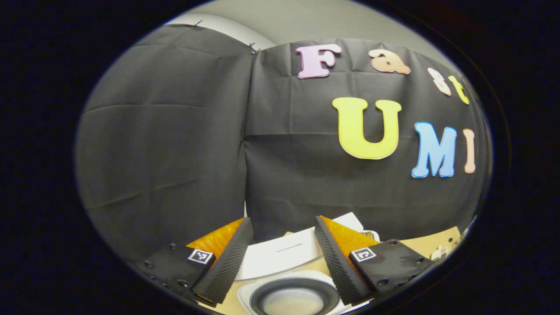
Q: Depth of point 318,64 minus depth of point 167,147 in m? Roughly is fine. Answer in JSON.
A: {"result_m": 0.18}
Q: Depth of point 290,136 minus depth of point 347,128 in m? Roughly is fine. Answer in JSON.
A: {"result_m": 0.15}
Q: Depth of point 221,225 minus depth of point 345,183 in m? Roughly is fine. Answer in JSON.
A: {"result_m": 0.10}
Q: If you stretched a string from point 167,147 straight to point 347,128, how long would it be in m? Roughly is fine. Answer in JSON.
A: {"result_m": 0.85}
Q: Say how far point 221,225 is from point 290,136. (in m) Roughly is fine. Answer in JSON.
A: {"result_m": 0.74}
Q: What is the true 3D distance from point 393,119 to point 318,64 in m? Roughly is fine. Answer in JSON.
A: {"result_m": 0.58}
